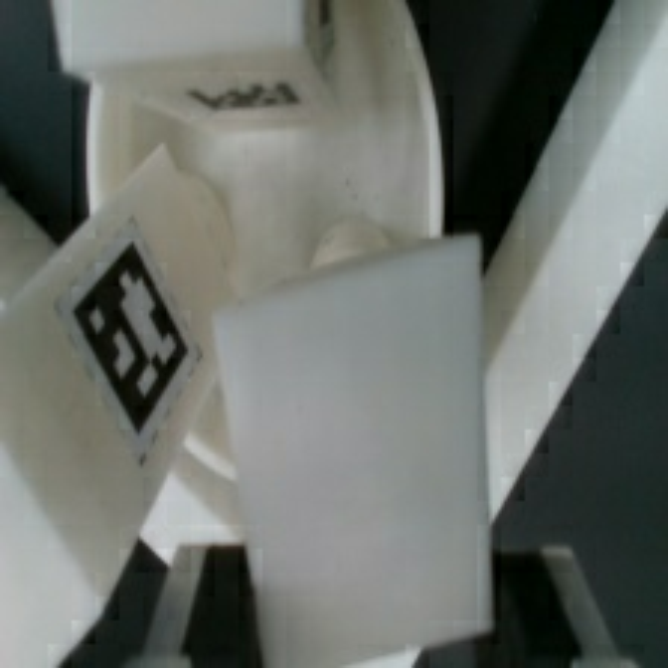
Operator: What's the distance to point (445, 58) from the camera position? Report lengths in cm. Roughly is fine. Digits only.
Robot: 15
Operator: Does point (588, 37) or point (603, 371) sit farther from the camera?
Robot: point (603, 371)
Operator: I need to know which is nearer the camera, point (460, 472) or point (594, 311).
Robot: point (460, 472)
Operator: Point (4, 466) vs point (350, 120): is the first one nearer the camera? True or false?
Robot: True.
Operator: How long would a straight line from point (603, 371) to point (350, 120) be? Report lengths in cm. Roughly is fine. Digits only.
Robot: 10
